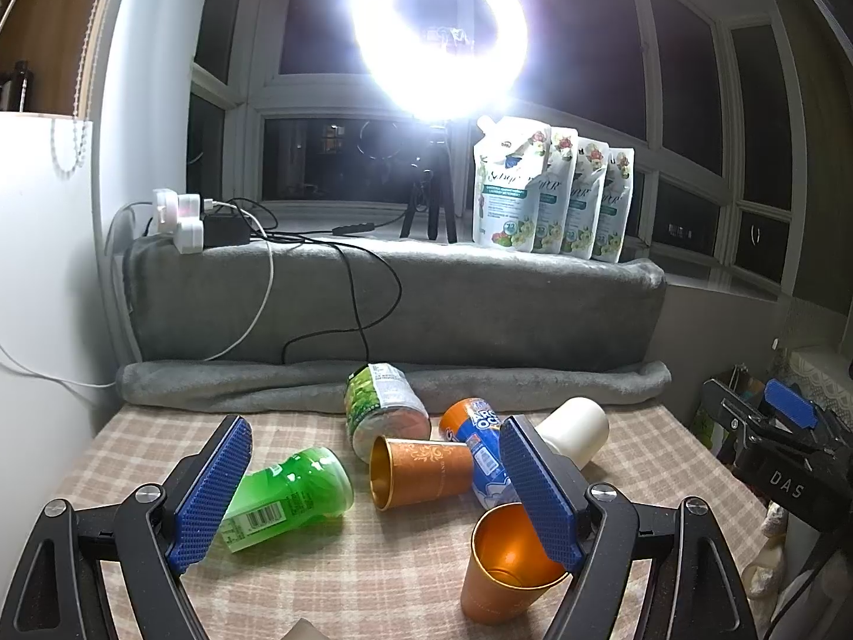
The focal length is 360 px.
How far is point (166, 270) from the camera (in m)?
0.421
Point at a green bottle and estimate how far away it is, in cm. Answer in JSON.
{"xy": [288, 497], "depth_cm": 25.7}
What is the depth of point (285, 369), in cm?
45.2
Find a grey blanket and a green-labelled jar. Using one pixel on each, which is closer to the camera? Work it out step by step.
Grey blanket: pixel (461, 312), depth ≈ 46.5 cm
Green-labelled jar: pixel (382, 407), depth ≈ 33.7 cm
Compare the depths: 33.7 < 46.5
Closer to the camera: green-labelled jar
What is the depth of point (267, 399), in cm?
43.6
